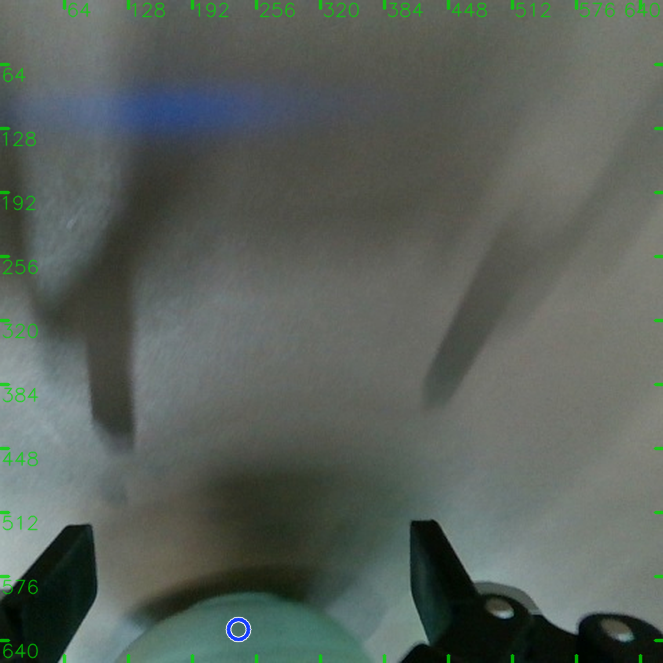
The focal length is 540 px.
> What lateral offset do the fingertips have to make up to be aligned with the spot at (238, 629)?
Left: 0.3 in
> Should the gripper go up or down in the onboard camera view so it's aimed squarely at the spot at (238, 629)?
Down
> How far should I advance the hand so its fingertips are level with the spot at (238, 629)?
1.1 in
